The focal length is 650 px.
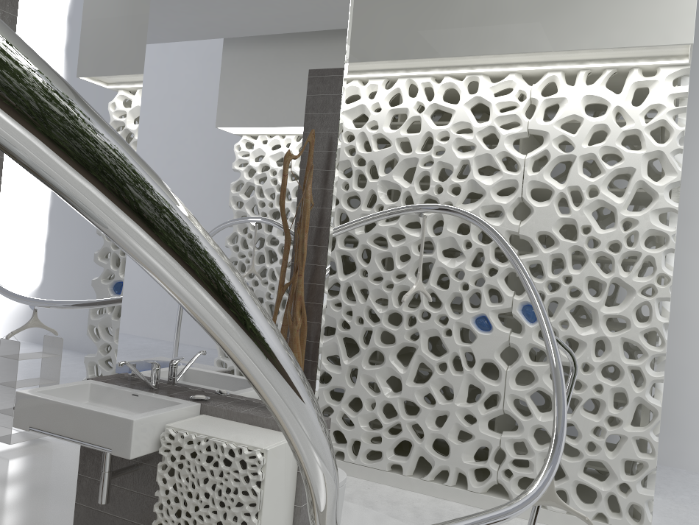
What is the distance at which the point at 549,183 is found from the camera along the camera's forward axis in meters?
4.50

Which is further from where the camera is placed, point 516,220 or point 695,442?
point 695,442

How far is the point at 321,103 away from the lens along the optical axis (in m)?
2.74

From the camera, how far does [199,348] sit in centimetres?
297

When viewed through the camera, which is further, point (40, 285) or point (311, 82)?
point (40, 285)

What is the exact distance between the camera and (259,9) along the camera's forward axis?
2898 millimetres

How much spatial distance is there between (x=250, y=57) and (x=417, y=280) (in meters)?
1.87

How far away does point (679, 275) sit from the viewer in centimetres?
615

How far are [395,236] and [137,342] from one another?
108 inches

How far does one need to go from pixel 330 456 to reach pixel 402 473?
4.17 m

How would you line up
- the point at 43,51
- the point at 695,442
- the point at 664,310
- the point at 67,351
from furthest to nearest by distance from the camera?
the point at 43,51
the point at 67,351
the point at 695,442
the point at 664,310

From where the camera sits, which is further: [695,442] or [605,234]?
[695,442]

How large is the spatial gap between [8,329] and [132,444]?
8.96 meters

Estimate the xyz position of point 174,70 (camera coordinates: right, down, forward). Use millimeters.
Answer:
(-828, -911, 3096)

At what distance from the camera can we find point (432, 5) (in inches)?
177

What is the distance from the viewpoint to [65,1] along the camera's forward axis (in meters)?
9.94

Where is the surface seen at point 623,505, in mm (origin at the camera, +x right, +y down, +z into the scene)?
(1779, 1575, 4226)

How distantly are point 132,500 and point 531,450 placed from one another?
2.74m

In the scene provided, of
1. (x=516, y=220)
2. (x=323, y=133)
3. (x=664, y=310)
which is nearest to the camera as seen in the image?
(x=323, y=133)

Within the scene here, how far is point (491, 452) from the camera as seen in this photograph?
15.1ft

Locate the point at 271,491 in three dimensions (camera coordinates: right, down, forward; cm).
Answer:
(-29, 84, 242)

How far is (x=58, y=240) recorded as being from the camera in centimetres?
981

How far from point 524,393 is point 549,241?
1.61 metres
